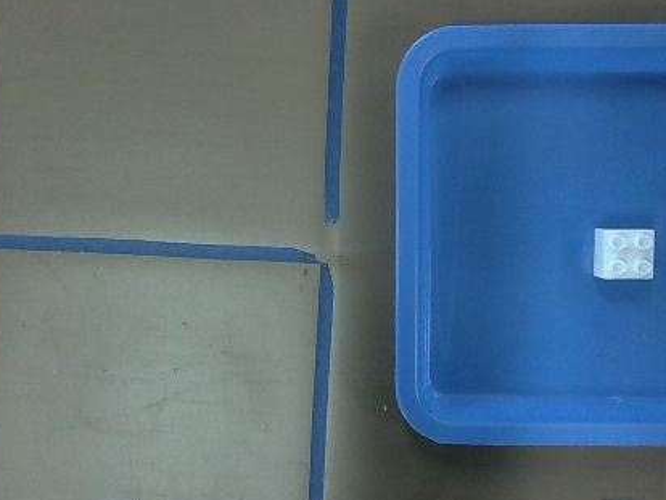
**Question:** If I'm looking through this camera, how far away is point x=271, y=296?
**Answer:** 0.511 m

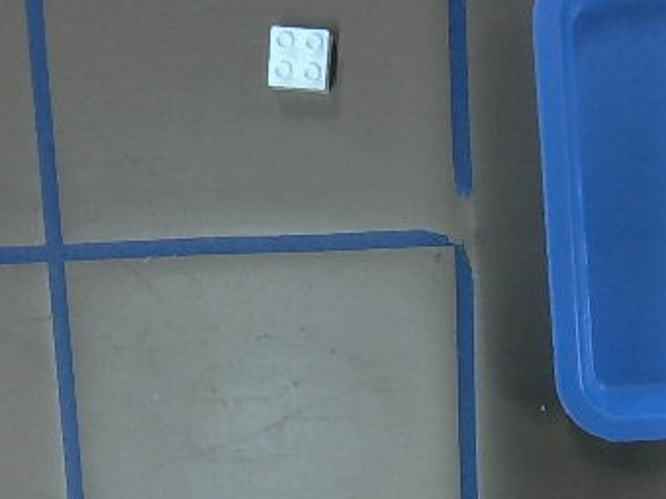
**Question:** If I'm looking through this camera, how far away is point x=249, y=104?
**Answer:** 0.531 m

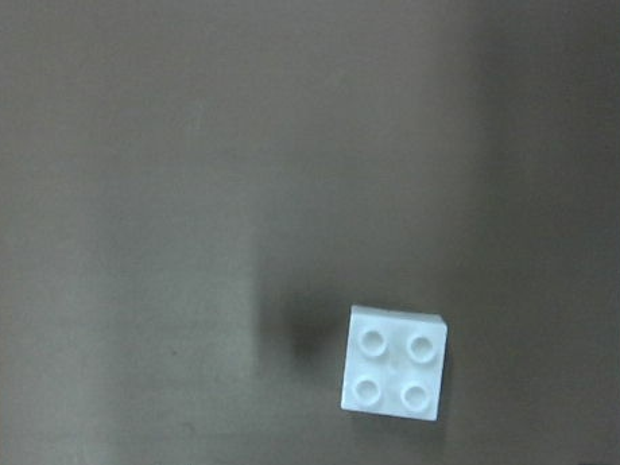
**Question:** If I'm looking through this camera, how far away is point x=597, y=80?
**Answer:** 0.209 m

